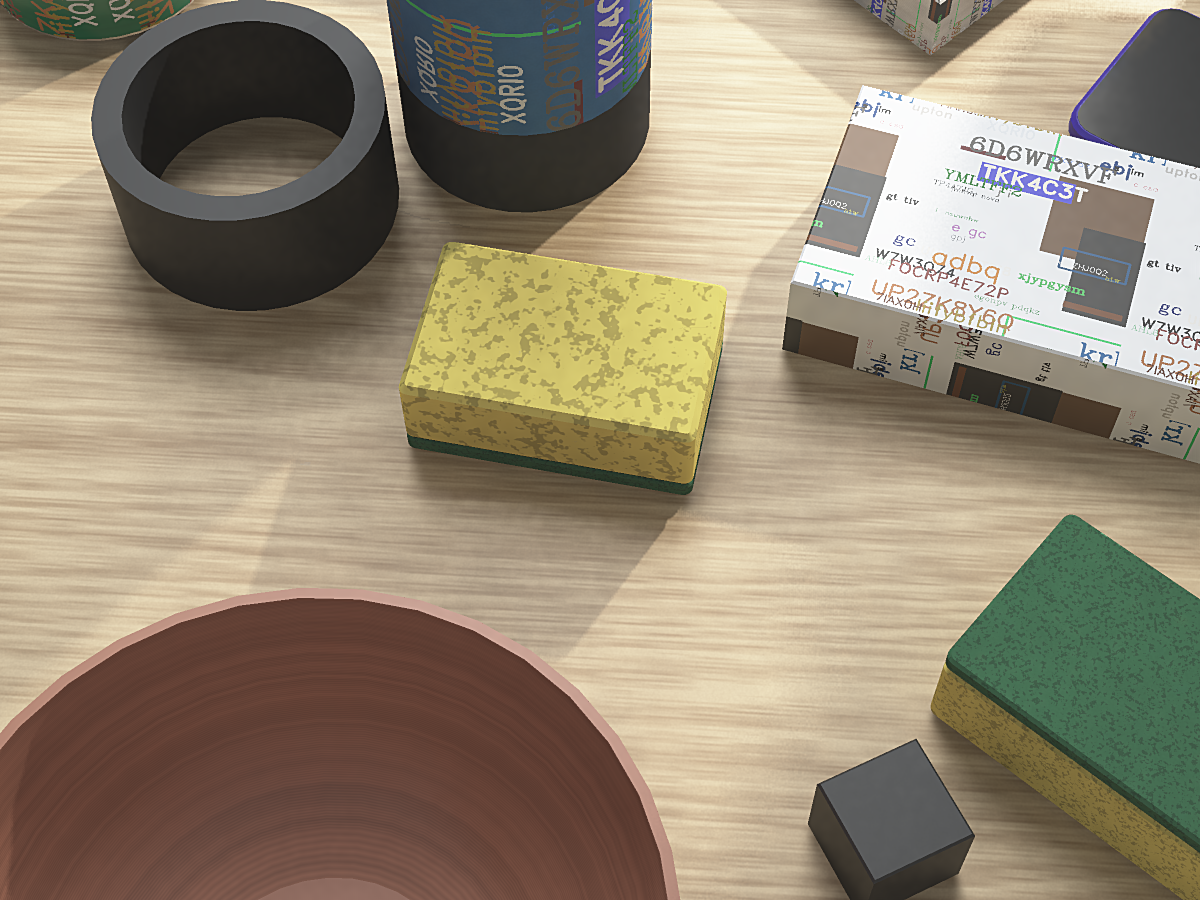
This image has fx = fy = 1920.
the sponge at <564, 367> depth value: 58.8 cm
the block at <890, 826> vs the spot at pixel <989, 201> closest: the block at <890, 826>
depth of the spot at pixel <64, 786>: 50.4 cm
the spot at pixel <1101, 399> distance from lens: 59.6 cm
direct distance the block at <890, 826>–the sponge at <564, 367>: 17.1 cm
